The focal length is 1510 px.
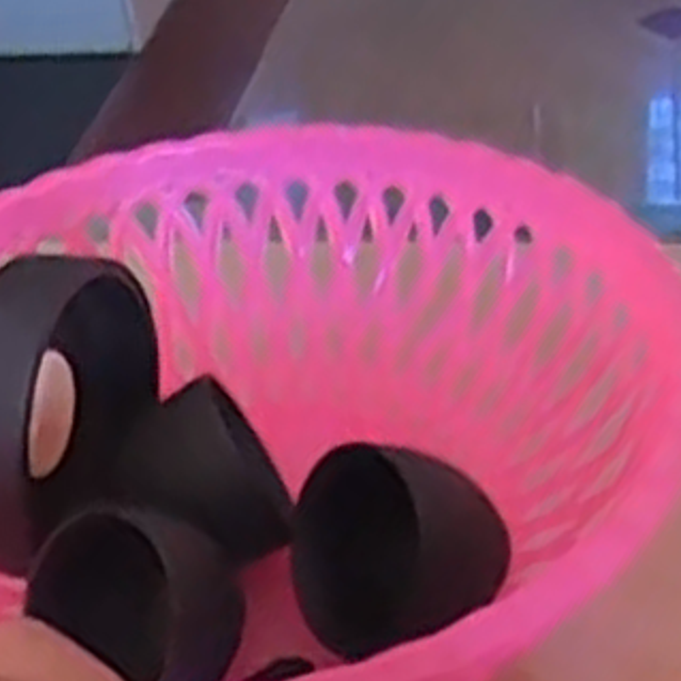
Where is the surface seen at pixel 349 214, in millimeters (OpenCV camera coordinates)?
(3, -45, 543)

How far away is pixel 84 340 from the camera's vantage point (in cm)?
48.0

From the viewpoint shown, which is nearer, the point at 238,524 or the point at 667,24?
the point at 238,524

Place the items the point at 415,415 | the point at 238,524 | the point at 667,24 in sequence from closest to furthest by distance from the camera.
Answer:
the point at 238,524 < the point at 415,415 < the point at 667,24

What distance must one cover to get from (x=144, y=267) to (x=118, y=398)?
0.07 metres

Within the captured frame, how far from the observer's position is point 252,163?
53.8 centimetres

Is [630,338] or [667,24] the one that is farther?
[667,24]

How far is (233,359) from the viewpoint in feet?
1.77

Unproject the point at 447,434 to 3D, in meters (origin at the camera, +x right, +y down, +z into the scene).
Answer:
(0.036, 0.031, 0.511)

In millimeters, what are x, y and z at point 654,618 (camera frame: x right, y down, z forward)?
(92, 81, 455)

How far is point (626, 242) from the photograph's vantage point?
46.3 centimetres

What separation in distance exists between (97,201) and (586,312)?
0.18 meters

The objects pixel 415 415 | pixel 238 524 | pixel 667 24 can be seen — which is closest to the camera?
pixel 238 524

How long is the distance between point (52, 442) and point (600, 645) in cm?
17.3

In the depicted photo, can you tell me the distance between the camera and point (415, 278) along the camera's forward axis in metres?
0.53

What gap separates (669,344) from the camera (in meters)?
0.43

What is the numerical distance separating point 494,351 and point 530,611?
176 mm

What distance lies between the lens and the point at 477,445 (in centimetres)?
50.0

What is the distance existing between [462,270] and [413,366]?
0.124 ft

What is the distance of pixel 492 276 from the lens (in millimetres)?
510

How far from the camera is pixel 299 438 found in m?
0.52

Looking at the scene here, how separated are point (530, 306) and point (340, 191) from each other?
0.09 meters

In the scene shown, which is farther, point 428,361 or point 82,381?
point 428,361
